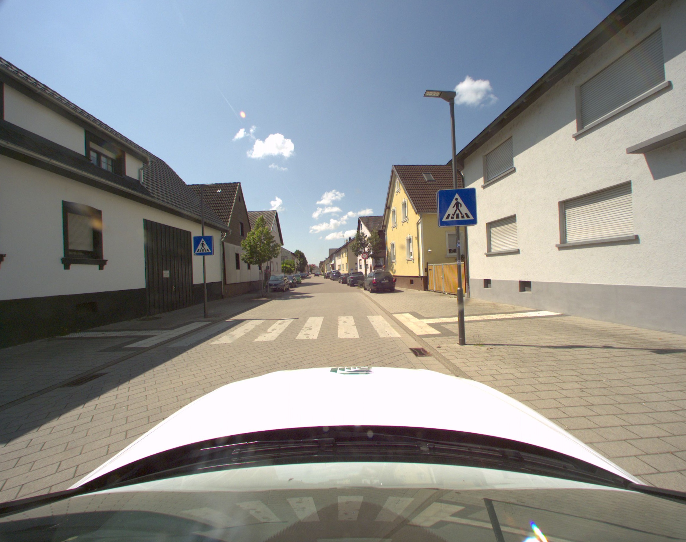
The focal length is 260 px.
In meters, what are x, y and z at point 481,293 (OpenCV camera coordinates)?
(6.00, 1.06, 11.51)

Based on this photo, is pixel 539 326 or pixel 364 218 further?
pixel 364 218

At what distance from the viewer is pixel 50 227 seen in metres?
7.08

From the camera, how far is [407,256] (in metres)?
19.6

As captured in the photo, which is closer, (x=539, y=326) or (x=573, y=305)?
(x=539, y=326)

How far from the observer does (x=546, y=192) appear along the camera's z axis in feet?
26.0

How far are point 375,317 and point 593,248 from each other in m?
6.16

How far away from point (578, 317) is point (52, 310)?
14327 millimetres

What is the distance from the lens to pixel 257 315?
1042 centimetres

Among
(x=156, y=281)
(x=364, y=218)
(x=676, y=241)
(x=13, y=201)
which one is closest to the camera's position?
(x=676, y=241)

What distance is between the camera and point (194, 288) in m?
14.1

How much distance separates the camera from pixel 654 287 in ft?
17.7

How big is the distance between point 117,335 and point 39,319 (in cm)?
173

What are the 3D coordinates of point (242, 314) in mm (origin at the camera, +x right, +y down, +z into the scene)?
(-4483, 1869, 10893)

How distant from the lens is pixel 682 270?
4.99 meters

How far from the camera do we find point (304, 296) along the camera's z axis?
18317 mm

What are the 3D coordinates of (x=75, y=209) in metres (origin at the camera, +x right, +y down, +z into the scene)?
(-8.26, -1.80, 7.78)

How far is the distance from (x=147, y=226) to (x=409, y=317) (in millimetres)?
11080

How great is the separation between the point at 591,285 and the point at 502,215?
4.09 metres

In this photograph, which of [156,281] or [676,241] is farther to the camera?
[156,281]

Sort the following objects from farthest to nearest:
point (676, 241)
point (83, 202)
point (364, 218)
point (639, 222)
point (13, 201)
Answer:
point (364, 218) → point (83, 202) → point (13, 201) → point (639, 222) → point (676, 241)

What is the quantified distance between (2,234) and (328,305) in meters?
9.83

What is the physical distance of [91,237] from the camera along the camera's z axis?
27.5 feet
